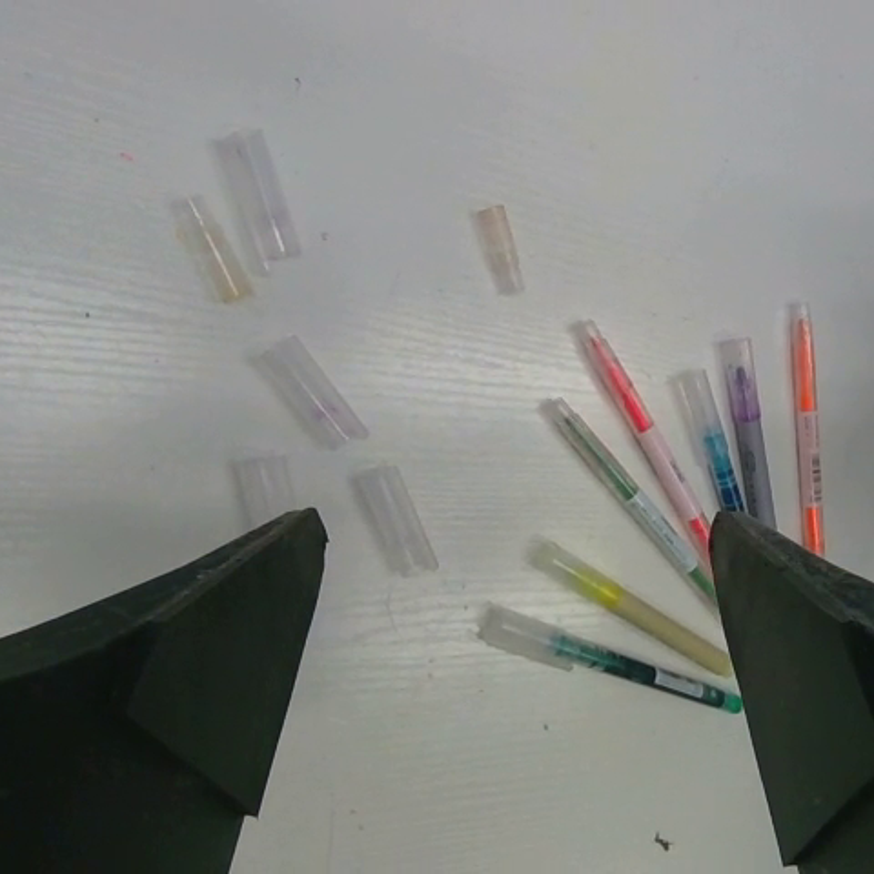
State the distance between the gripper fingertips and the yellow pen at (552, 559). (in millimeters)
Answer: Approximately 146 mm.
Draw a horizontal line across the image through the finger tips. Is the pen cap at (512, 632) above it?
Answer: No.
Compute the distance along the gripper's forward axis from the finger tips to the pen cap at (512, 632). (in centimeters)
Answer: 4.1 cm or so.
